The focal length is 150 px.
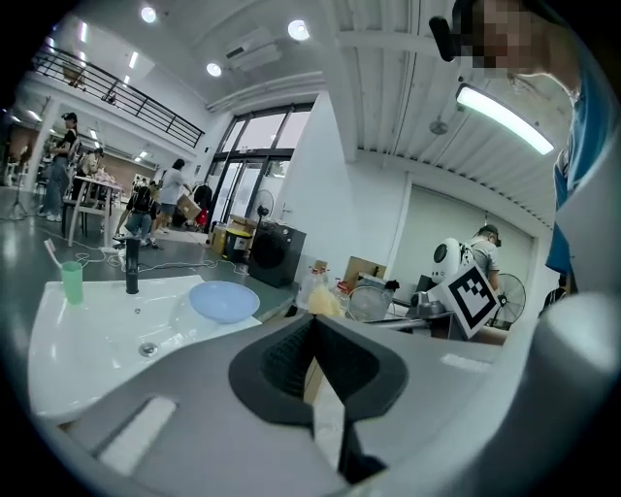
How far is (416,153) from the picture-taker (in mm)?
1807

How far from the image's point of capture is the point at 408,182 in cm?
207.9

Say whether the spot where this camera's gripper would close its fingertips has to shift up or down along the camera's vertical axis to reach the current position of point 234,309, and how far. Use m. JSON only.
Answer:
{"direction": "down", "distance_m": 0.177}

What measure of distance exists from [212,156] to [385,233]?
18.660ft

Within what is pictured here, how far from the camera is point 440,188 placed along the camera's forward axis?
6.357ft

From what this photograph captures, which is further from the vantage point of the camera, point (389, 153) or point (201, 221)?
point (201, 221)

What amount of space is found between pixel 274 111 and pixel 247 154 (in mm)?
1703

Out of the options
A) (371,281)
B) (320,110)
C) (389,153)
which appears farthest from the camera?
(320,110)

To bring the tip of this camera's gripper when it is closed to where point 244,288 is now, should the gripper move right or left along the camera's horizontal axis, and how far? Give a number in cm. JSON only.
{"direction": "left", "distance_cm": 28.8}

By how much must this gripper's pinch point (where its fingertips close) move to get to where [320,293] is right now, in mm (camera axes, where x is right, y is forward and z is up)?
(3, 62, -7)

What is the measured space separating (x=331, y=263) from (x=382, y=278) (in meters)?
0.865

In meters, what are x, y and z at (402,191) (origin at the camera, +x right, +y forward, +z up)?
(1.491, 2.134, 0.865)

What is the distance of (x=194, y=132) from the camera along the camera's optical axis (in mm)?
3691

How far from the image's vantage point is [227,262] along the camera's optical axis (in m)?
2.225

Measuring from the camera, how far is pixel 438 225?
1.999 metres

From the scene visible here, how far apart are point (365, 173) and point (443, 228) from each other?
5.421ft

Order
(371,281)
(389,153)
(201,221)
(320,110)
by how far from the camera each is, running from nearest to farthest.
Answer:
1. (371,281)
2. (389,153)
3. (320,110)
4. (201,221)

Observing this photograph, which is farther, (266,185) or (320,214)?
(266,185)

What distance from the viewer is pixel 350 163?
95.70 inches

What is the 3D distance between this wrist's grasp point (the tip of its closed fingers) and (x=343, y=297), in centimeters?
176.4

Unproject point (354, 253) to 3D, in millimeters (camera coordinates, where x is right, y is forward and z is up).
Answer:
(700, 2348, -162)

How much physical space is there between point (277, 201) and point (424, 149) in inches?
105.92

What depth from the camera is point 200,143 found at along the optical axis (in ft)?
13.007

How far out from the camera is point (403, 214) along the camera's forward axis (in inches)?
82.81

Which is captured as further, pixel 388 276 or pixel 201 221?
pixel 201 221

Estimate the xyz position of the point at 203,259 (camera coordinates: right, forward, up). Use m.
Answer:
(-1.654, 1.937, -0.240)

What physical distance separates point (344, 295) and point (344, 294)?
0.47 inches
